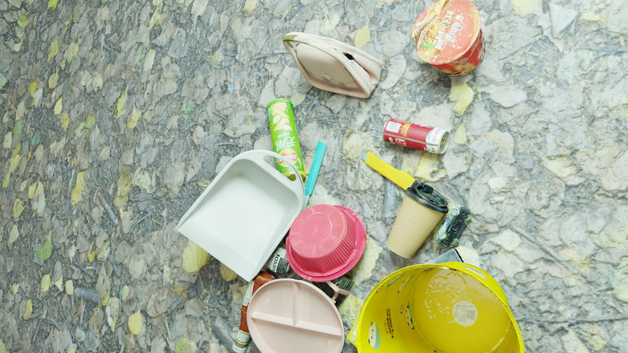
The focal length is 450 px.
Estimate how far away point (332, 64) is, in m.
0.968
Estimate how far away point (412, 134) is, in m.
0.929
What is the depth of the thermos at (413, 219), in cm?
90.9
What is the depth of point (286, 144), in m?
1.105
